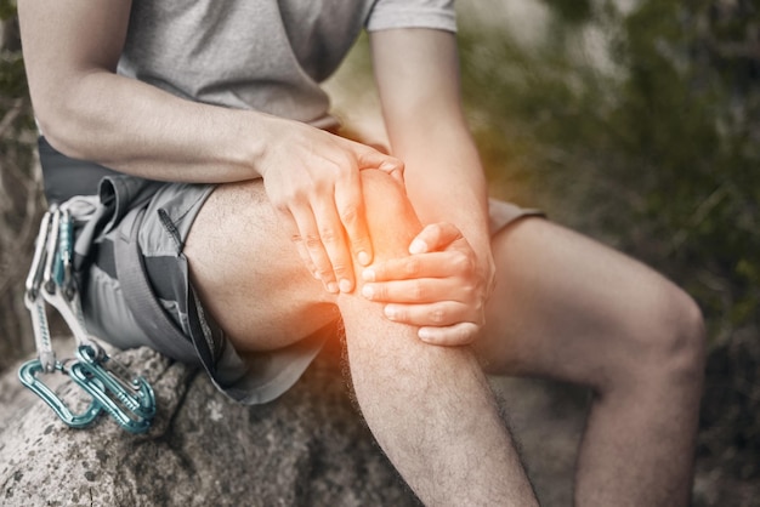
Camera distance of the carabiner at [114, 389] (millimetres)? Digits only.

1219

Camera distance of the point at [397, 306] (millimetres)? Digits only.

1065

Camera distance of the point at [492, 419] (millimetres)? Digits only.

1054

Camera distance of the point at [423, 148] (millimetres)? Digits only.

1376

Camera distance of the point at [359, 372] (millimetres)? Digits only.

1082

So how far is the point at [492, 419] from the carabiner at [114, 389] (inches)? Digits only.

15.2

